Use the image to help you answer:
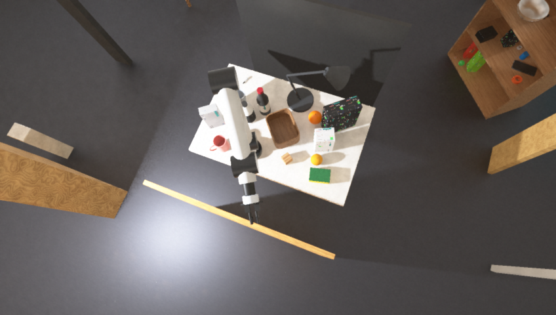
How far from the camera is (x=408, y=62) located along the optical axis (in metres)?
2.538

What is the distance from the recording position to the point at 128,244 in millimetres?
2295

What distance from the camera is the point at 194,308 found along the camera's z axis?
2.140m

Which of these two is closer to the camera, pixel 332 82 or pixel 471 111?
pixel 332 82

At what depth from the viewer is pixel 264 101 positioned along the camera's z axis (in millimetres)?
1551

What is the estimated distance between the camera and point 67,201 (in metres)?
1.859

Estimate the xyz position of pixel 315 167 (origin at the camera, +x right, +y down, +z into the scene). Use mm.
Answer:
(187, 48, 1595)

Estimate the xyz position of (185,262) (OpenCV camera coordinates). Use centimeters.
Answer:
(-65.6, 74.0, 222.9)

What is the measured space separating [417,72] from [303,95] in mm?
1312

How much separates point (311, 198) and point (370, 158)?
532 millimetres

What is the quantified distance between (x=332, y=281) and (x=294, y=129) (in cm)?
112.0

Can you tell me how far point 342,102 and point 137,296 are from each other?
191.3 cm

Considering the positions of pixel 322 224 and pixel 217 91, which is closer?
pixel 217 91

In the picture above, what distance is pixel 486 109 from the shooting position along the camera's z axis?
7.767ft

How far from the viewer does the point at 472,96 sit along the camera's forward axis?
241.5cm

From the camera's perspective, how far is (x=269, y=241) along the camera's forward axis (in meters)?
2.225

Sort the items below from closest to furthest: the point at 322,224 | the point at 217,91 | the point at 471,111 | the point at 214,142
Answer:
the point at 217,91 → the point at 214,142 → the point at 322,224 → the point at 471,111

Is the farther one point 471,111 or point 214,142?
point 471,111

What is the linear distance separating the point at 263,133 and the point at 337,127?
1.277 ft

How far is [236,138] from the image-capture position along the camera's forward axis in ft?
3.823

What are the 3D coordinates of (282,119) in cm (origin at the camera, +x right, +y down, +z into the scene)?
(2.3, -20.1, 167.7)

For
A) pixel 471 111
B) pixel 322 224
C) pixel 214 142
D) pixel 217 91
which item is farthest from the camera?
pixel 471 111

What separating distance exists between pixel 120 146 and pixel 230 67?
1.783m
